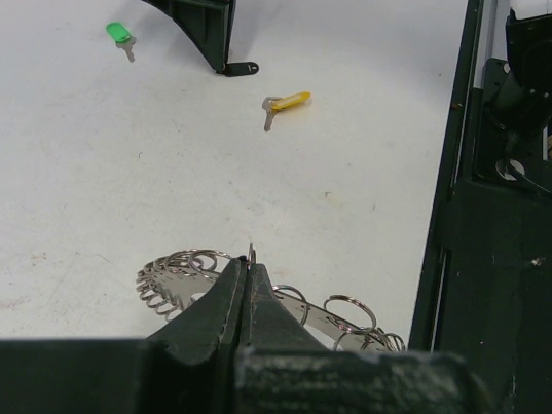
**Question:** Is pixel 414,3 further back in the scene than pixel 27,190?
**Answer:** Yes.

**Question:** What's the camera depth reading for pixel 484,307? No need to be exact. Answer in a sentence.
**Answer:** The photo places pixel 484,307 at a depth of 14 in.

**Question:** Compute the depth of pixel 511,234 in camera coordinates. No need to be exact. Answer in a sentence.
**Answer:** The depth of pixel 511,234 is 16 in.

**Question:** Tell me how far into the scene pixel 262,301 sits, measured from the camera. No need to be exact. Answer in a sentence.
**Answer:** Relative to the camera, pixel 262,301 sits at a depth of 4 in.

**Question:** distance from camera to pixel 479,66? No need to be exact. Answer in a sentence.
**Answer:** The scene depth at pixel 479,66 is 21 in.

